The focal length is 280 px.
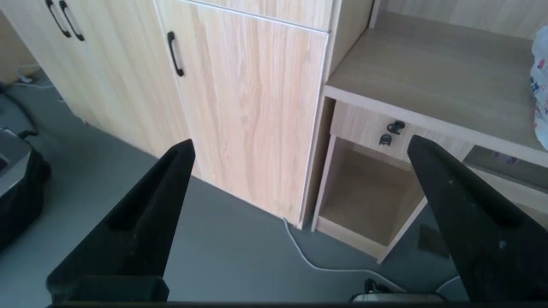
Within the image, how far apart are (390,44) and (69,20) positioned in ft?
3.125

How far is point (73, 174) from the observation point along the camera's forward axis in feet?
4.142

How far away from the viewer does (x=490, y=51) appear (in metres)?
0.696

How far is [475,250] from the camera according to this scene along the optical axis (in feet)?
0.282

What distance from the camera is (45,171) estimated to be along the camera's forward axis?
1212mm

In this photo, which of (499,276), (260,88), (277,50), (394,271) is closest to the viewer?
(499,276)

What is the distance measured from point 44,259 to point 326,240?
41.96 inches

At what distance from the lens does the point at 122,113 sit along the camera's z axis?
3.649 feet

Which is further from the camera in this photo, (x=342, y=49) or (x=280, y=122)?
(x=280, y=122)

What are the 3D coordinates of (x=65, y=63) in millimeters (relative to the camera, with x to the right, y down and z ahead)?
(-799, -376, 1048)

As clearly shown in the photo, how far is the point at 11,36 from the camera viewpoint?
1527mm

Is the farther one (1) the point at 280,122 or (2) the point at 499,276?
(1) the point at 280,122

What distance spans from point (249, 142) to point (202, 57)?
273mm

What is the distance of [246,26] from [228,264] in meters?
0.812

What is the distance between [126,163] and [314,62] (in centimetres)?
108.7

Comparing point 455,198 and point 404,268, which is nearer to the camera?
point 455,198

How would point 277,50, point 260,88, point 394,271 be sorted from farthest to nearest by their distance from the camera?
point 394,271, point 260,88, point 277,50

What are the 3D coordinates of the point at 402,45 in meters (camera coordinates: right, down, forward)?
(0.326, -0.298, 0.708)

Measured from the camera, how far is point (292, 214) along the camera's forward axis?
102.1 centimetres

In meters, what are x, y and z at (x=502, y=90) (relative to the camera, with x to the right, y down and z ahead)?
(0.491, -0.155, 0.596)

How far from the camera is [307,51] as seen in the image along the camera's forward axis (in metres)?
0.560

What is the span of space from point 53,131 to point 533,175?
1.893 m

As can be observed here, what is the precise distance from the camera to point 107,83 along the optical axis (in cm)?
100.3
